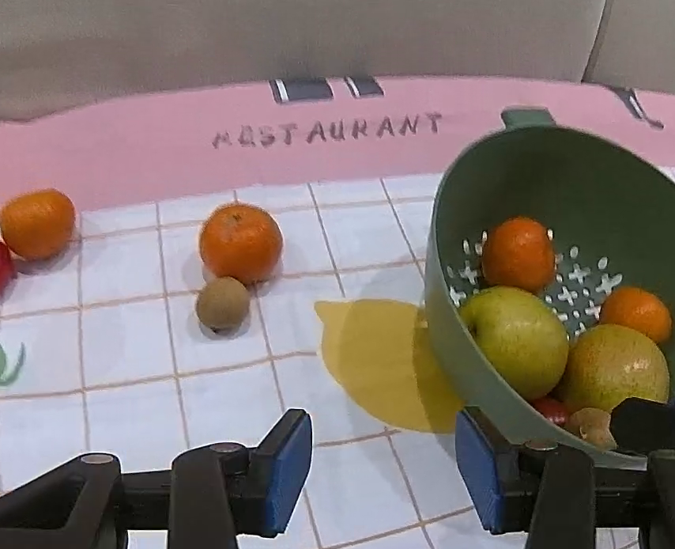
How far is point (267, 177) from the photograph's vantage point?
373 mm

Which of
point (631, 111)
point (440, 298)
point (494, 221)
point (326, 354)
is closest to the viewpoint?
point (440, 298)

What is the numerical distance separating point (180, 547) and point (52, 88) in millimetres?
419

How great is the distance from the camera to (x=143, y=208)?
0.345 metres

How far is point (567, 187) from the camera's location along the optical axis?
0.341m

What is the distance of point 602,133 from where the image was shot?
456 millimetres

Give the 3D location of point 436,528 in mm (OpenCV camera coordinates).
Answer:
(45, 118, 255)

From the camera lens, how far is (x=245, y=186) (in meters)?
0.365

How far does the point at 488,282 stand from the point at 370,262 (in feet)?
0.229

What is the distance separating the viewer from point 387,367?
0.304m

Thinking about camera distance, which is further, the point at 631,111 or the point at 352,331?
the point at 631,111

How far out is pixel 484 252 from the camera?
13.00 inches

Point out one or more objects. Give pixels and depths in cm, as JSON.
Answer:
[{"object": "brown fruit", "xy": [222, 305], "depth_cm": 29.1}, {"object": "checked cloth", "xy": [127, 387], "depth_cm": 27.7}, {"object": "mandarin", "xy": [38, 225], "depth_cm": 29.2}]

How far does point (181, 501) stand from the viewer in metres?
0.083

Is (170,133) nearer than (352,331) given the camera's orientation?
No

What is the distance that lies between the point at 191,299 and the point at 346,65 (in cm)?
24.2

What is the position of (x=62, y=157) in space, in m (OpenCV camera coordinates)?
(-0.186, -0.078, 0.361)

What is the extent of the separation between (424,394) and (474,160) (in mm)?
124
